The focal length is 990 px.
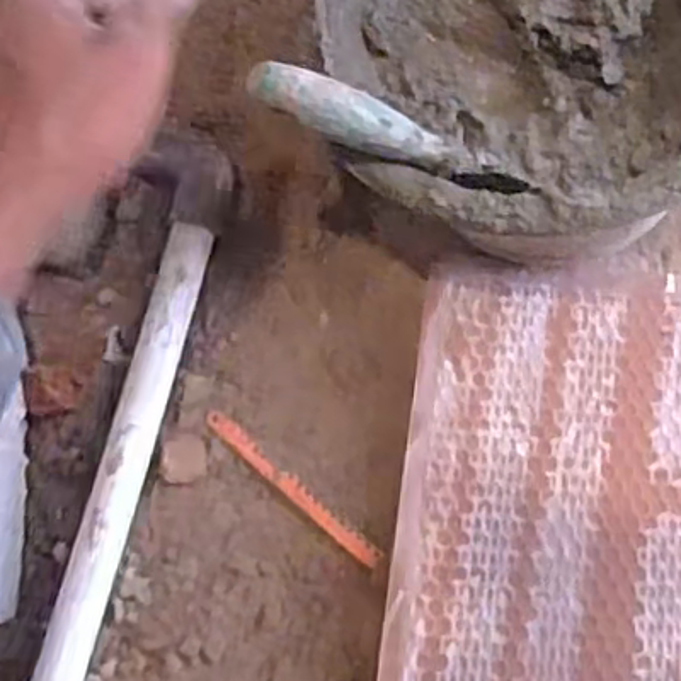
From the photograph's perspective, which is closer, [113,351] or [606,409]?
[606,409]

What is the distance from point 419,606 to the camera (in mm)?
581

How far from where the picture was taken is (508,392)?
601mm

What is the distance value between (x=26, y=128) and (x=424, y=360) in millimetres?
305

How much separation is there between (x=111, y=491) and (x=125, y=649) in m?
0.092

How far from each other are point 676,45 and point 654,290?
0.153 meters

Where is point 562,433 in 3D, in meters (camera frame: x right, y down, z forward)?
(0.132, 0.055, 0.589)

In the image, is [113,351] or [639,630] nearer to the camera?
[639,630]

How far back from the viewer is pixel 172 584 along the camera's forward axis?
25.13 inches

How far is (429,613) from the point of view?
1.899ft

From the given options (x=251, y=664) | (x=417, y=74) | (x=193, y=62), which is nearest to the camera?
(x=417, y=74)

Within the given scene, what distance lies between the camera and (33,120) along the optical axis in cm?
37.1

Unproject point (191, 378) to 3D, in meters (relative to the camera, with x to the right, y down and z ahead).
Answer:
(-0.091, 0.022, 0.659)

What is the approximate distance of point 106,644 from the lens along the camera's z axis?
631 mm

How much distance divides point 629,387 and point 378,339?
16.3 cm

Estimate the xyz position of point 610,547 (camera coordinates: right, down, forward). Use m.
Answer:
(0.155, 0.119, 0.572)

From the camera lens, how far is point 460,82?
55.7cm

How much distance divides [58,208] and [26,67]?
52mm

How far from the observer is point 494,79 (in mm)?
557

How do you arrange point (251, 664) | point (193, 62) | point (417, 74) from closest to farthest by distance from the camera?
point (417, 74), point (251, 664), point (193, 62)

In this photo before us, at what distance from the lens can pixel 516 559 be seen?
57.9 centimetres

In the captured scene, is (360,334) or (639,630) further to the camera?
(360,334)

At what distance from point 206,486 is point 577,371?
0.238 metres
